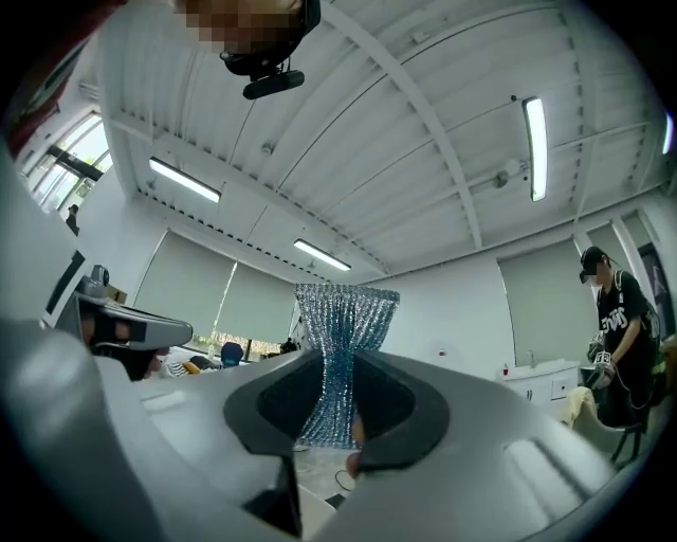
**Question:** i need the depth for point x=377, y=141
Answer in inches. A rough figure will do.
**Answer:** Looks like 49 in.

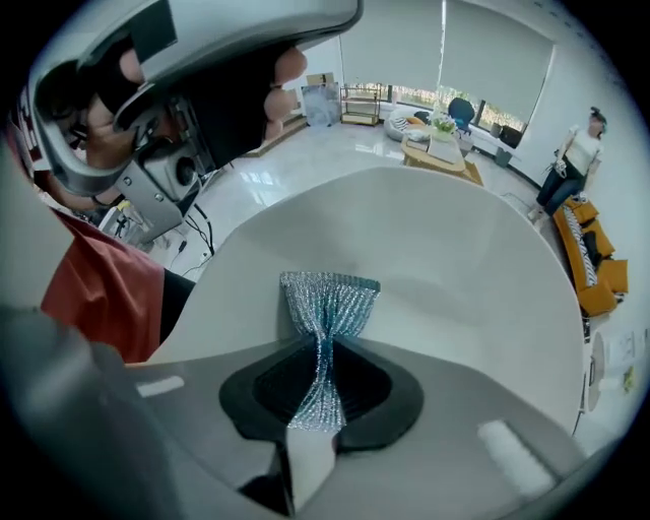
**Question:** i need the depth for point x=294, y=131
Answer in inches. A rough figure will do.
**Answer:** Looks like 92 in.

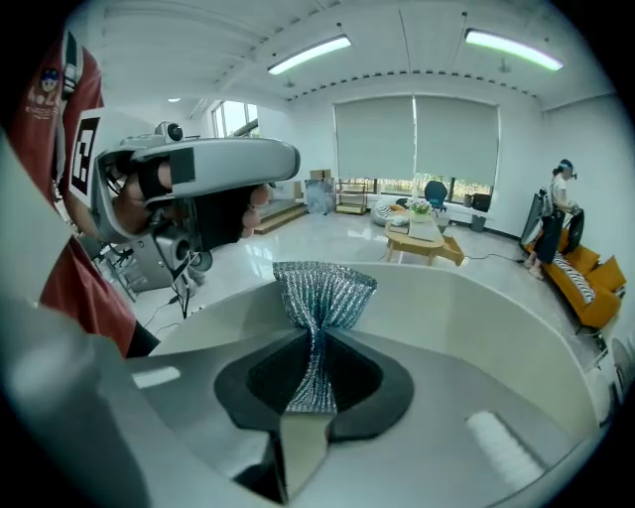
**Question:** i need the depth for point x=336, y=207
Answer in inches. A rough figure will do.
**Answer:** Looks like 132 in.

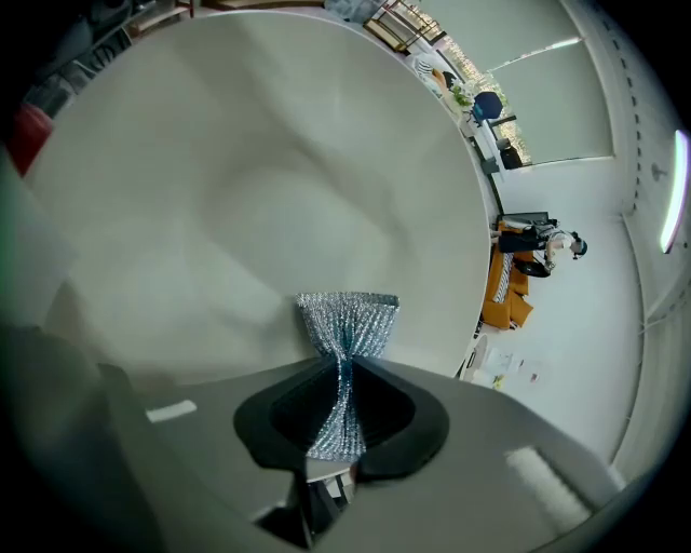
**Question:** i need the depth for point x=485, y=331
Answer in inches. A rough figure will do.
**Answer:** Looks like 82 in.

